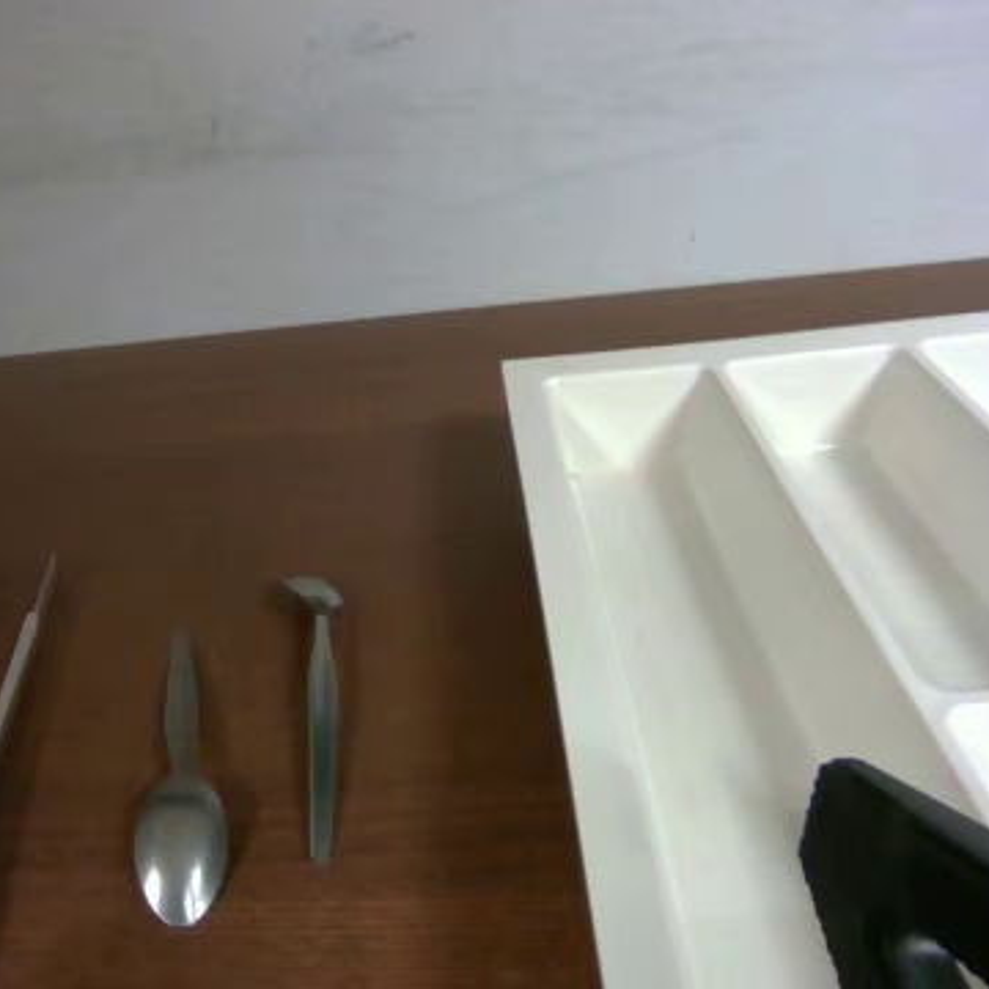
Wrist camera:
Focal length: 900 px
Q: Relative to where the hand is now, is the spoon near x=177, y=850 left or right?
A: It's left for the spoon near x=177, y=850.
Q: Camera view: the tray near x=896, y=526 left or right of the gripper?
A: I'm going with right.
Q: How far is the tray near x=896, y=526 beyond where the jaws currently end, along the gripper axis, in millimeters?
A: Roughly 256 millimeters ahead of the tips.
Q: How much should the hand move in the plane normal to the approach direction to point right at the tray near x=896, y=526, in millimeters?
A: The gripper should go 210 millimeters right and 101 millimeters down.
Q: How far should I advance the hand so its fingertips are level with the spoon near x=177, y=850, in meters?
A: I'd say 0.116 meters.
